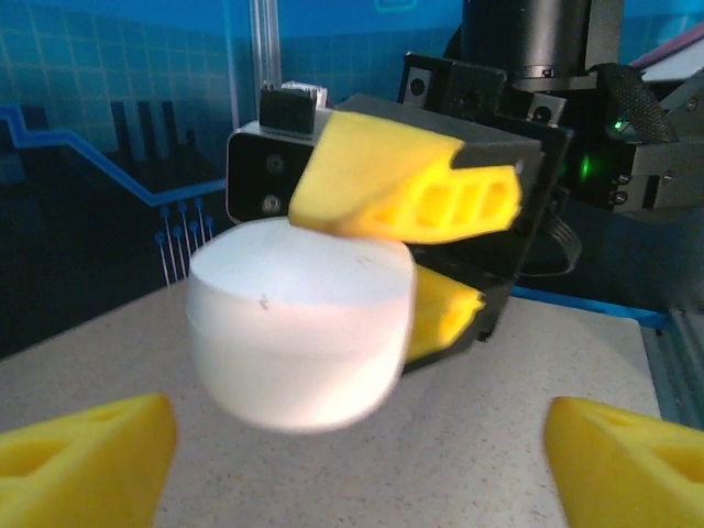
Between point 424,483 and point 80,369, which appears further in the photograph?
point 80,369

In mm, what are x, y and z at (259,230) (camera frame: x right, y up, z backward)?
(-21, 7, -96)

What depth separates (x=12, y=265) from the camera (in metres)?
0.51

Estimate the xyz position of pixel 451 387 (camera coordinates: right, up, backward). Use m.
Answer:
(0.110, -0.137, -0.472)

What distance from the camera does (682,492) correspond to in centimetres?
5.8

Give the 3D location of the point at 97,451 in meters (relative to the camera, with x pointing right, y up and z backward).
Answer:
(-0.042, -0.031, -0.070)

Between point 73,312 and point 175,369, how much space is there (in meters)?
0.20

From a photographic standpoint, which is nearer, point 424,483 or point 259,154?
point 259,154

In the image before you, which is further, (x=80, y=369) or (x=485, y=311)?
(x=80, y=369)

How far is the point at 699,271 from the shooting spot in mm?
618

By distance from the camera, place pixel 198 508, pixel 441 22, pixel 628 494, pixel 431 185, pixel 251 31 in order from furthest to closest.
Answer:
pixel 251 31 > pixel 441 22 > pixel 198 508 > pixel 431 185 > pixel 628 494

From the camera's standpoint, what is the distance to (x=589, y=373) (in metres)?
0.50

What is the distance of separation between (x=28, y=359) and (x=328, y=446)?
0.40 metres

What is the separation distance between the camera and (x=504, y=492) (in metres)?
0.35

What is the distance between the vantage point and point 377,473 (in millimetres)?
364

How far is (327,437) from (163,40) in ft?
2.02

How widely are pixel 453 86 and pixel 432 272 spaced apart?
0.06 meters

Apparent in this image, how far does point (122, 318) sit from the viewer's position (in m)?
0.62

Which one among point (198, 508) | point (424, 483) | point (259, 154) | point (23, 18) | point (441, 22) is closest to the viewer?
point (259, 154)

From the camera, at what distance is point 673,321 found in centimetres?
61.2

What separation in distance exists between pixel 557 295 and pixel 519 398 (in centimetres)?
32.3

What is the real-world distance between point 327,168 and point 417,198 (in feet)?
0.07

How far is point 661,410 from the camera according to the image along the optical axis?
45.3 cm
